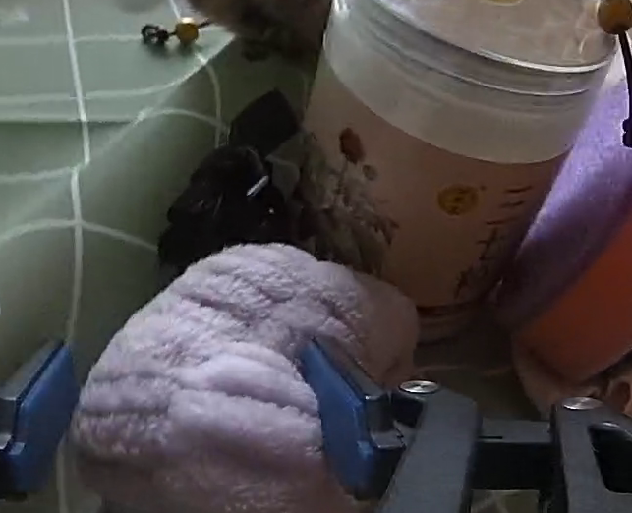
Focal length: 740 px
Query: Is the spot at pixel (131, 255) nearer than 10 cm to the camera or not? Reply YES or NO.
Result: NO
Query: distance camera the spot at pixel (368, 427)
[centimeters]
Result: 10.5 cm
Query: Which one is less deep in the scene, the spot at pixel (481, 186) or the spot at pixel (625, 473)?
Result: the spot at pixel (625, 473)
Query: between the spot at pixel (158, 427) and the spot at pixel (249, 129) which is further from camera
Result: the spot at pixel (249, 129)
Query: What's the camera depth reading for the spot at pixel (454, 20) in centimeters?
Result: 15.6 cm
